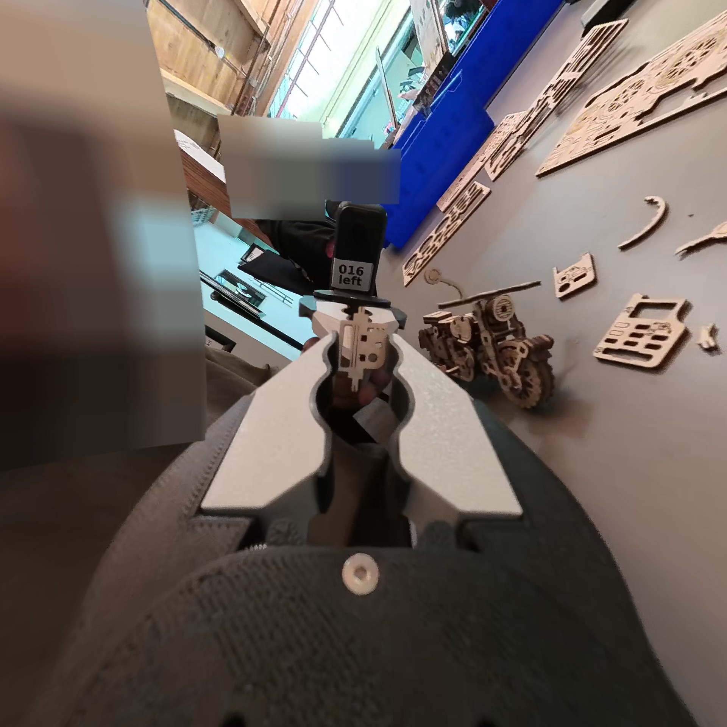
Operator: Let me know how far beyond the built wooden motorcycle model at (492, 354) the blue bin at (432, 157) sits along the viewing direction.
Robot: 38.8 cm
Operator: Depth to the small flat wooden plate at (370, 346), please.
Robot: 15.1 cm
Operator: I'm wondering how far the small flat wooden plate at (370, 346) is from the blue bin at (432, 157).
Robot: 56.0 cm
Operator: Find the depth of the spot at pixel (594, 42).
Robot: 33.3 cm
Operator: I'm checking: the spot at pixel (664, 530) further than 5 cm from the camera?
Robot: Yes
